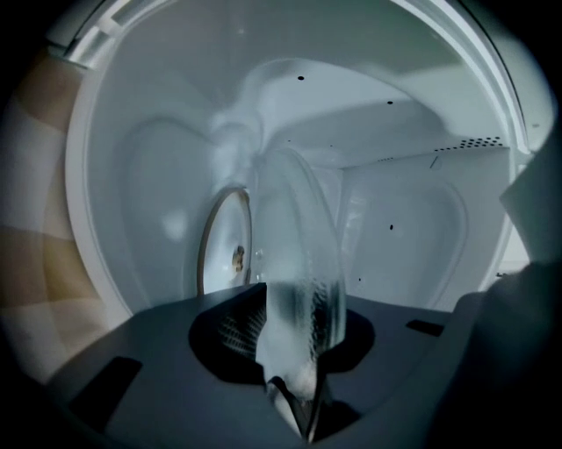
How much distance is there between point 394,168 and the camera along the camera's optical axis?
0.123m

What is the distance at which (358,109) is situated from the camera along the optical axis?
0.075 m

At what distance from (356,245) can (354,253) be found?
0.016 m

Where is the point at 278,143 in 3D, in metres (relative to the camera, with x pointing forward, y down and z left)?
(0.172, -0.112, 0.004)

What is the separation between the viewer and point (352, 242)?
0.226 m

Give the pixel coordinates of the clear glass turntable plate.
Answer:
(299, 236)

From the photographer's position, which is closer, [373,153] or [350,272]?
[373,153]

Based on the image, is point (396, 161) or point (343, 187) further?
point (343, 187)

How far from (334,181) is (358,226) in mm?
99

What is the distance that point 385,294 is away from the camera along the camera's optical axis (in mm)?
137

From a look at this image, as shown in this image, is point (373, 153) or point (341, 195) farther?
point (341, 195)

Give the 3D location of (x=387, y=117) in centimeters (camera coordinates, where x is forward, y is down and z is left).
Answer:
(6.8, -8.0, -8.0)

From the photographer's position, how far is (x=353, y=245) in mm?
223

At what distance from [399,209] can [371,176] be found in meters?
0.066

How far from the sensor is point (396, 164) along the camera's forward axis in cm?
11.9

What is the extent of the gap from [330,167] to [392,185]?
0.402 feet

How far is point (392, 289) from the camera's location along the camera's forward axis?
4.98 inches

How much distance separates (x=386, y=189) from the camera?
141 millimetres

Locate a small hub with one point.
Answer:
(239, 258)
